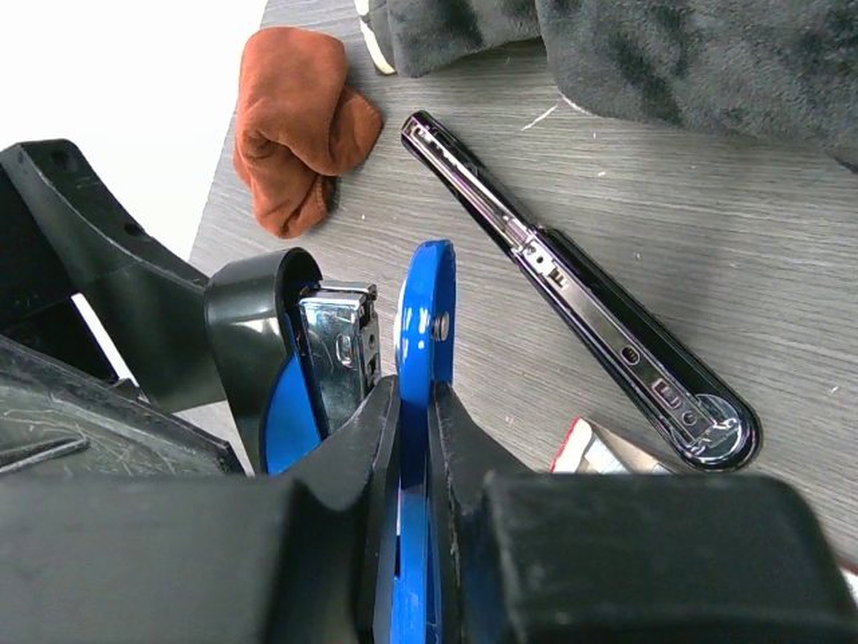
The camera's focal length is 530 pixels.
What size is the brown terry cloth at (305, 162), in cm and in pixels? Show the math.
Real size ≈ 16.5 cm
Edges: (300, 234), (316, 32)
Size in the image = sqrt((316 - 300)^2 + (234 - 32)^2) = 203 px
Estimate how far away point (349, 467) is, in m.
0.084
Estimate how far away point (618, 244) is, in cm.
27.9
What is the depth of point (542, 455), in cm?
28.9
